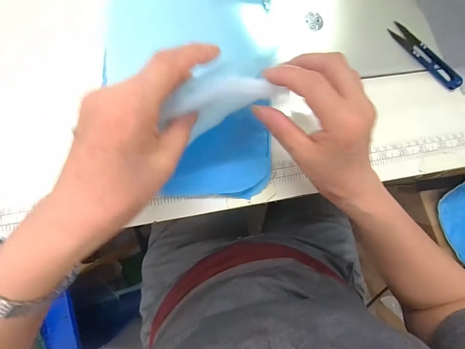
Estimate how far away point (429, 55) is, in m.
0.298
